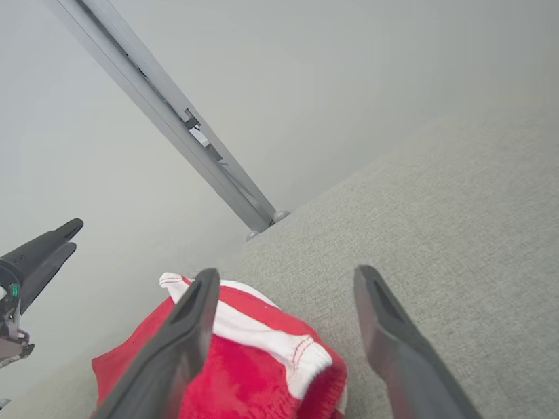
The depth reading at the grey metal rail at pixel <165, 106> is 59.4 centimetres.
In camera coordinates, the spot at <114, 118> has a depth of 59.3 centimetres.
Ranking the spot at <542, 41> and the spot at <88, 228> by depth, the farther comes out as the spot at <88, 228>.
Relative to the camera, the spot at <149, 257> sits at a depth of 71.2 centimetres.
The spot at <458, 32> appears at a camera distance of 55.0 centimetres.
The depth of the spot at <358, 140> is 62.5 centimetres.
